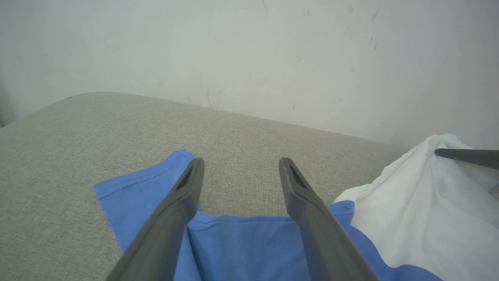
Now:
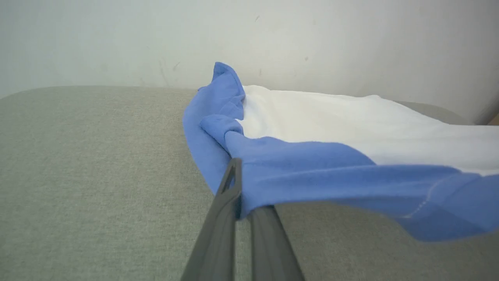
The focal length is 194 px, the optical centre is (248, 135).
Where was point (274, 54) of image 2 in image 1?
[310, 92]
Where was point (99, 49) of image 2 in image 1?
[160, 69]
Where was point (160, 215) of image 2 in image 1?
hidden
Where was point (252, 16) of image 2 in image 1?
[295, 57]
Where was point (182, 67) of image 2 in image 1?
[225, 93]
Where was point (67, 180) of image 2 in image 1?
[123, 170]
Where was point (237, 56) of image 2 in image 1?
[276, 90]
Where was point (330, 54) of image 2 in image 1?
[365, 99]
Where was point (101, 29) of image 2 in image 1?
[166, 53]
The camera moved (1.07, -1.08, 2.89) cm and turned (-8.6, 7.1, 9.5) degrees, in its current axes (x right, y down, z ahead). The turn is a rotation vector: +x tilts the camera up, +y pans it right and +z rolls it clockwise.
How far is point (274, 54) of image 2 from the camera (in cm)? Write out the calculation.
In image 1: (310, 92)
Lens distortion: small
Without the rotation = (310, 92) rotated by (8.6, -7.1, -9.5) degrees = (276, 54)
Disparity in x = 276 − 274 = 2 px, too small to triangulate
Depth ≈ 51.7 cm
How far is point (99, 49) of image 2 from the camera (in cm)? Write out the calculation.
In image 1: (160, 69)
Lens distortion: small
Without the rotation = (160, 69) rotated by (8.6, -7.1, -9.5) degrees = (108, 48)
Disparity in x = 108 − 99 = 9 px, too small to triangulate
Depth ≈ 46.6 cm
